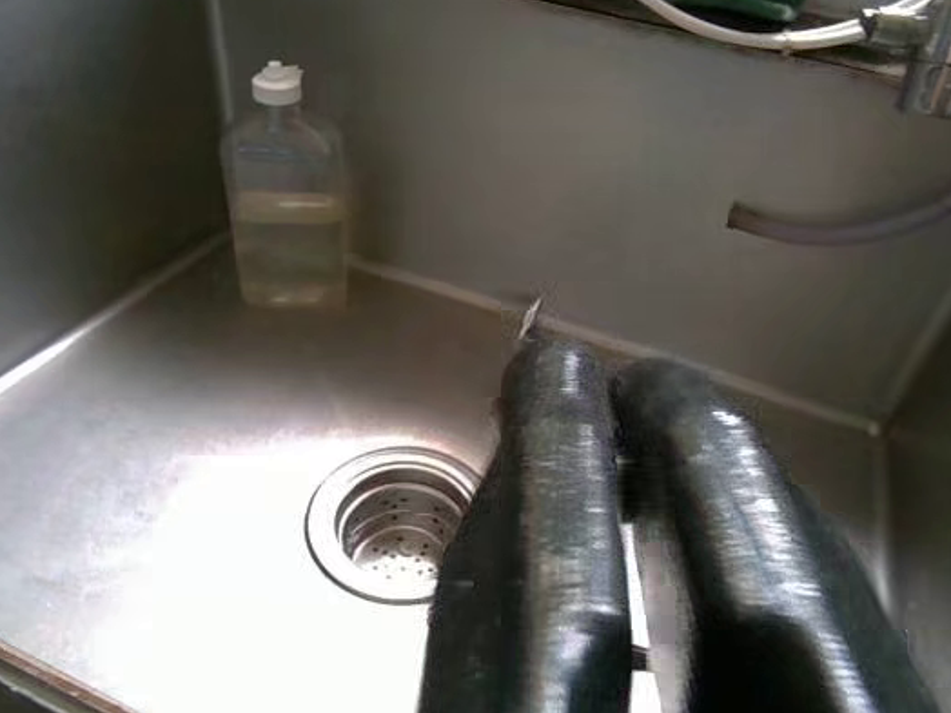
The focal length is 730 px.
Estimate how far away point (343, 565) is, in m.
0.38
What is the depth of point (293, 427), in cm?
44.7
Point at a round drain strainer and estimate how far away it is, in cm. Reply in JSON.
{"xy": [385, 514], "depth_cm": 41.3}
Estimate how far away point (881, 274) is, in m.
0.43
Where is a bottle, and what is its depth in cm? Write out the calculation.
Location: (280, 155)
Edge pixels: (271, 62), (302, 305)
Apparent size = √((302 − 271)² + (305 − 62)²) = 245 px
True size ≈ 16.8 cm
Depth = focal length × true size ÷ apparent size = 730 × 16.8 ÷ 245 = 50.1 cm
